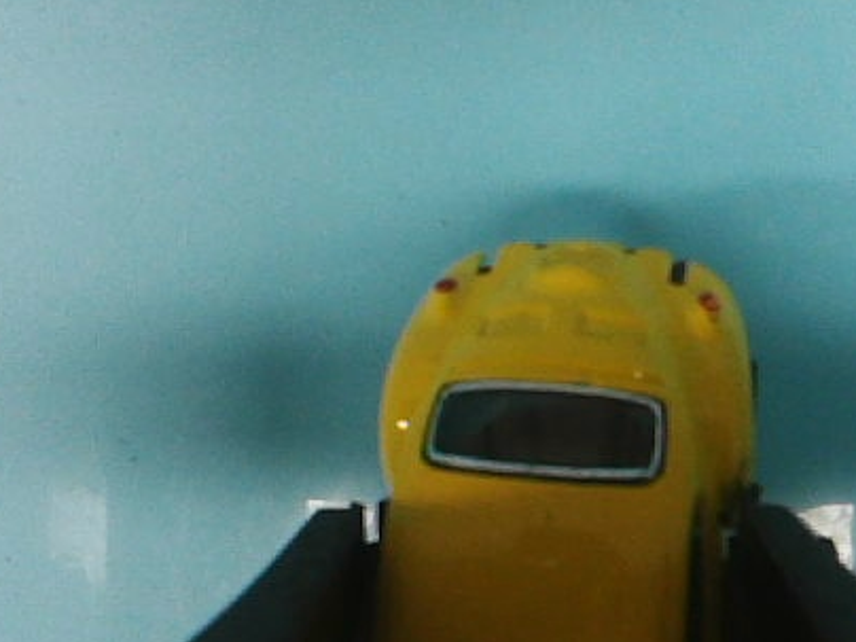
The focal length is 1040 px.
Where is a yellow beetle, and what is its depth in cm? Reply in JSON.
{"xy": [568, 403], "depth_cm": 11.5}
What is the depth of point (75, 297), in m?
0.172
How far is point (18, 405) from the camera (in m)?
0.174
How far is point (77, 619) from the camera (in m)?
0.176
